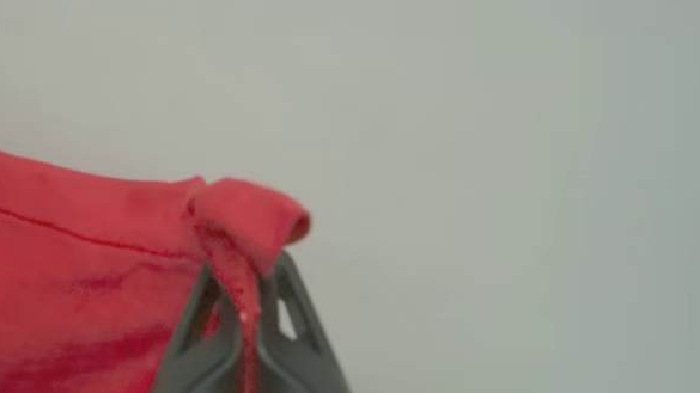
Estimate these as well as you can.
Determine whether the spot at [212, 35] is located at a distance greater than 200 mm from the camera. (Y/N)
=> Y
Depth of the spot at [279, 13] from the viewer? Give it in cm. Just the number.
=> 28.3
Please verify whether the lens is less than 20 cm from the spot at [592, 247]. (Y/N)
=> N
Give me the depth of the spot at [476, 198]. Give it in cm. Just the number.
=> 31.6
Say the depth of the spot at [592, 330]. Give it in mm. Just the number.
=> 345
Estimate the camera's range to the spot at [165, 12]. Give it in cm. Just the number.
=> 27.4
